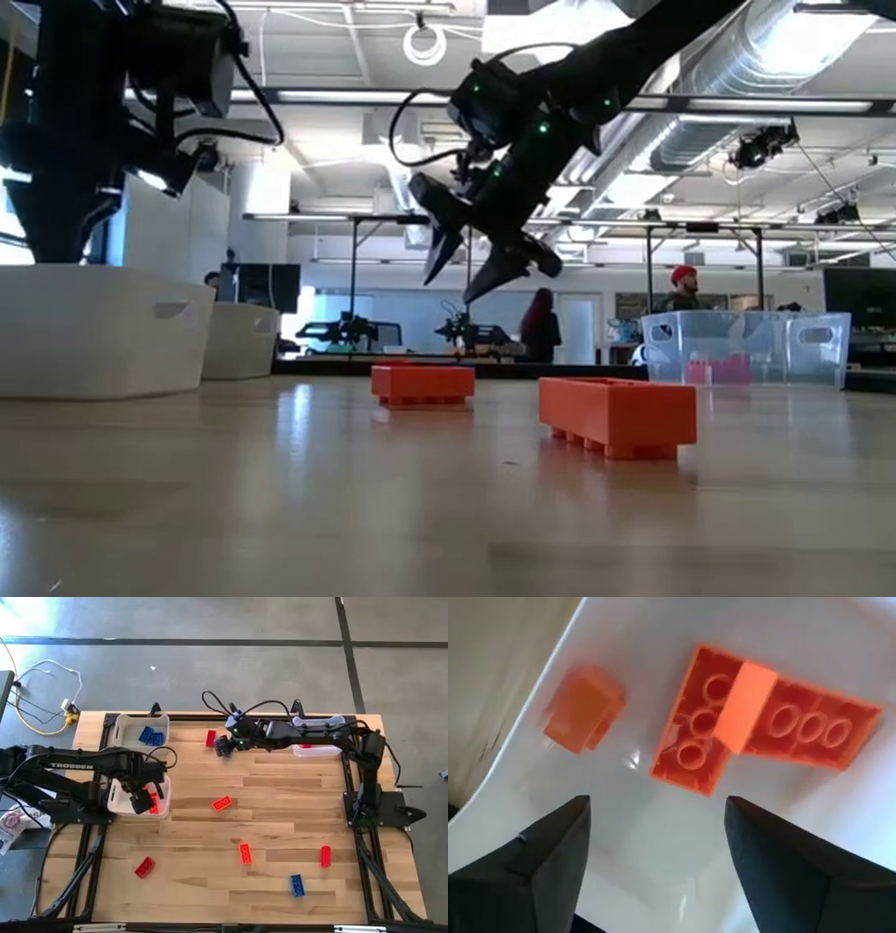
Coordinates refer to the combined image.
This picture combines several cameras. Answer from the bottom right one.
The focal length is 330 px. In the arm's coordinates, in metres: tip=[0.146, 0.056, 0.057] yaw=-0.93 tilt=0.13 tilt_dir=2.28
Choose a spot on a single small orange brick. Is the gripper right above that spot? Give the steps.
Single small orange brick: pixel (582, 707)
Where the gripper would land: (668, 757)
Error right in the picture: about -0.039 m
Error up in the picture: about 0.025 m
Picture right, in the arm's axes = (cos(yaw), sin(yaw)) = (cos(-0.93), sin(-0.93)) = (0.598, -0.802)
Picture up, in the arm's axes = (-sin(yaw), cos(yaw)) = (0.802, 0.598)
Move = error right * picture right + error up * picture up = -0.039 * (0.598, -0.802) + 0.025 * (0.802, 0.598) = (-0.003, 0.046) m
Goal = tip + move = (0.146, 0.056) + (-0.003, 0.046) = (0.143, 0.102) m
Distance to move = sqrt((-0.003)^2 + 0.046^2) = 0.046 m
Lined up (within 0.02 m)? 0.046 >= 0.02, so no
